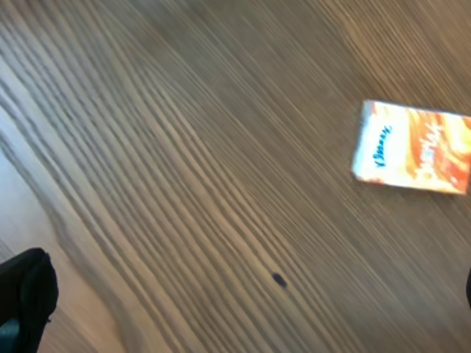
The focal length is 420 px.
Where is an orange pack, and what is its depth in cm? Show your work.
Position in the image: (416, 142)
Edge pixels: (409, 187), (422, 110)
Apparent span = sqrt((422 - 409)**2 + (187 - 110)**2) = 78 px
Actual span ~ 5.0 cm
Distance from the camera = focal length * actual span / apparent span = 420 * 5.0 / 78 = 26.9 cm
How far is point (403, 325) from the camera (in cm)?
29.8
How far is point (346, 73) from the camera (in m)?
0.290
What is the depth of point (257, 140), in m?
0.287
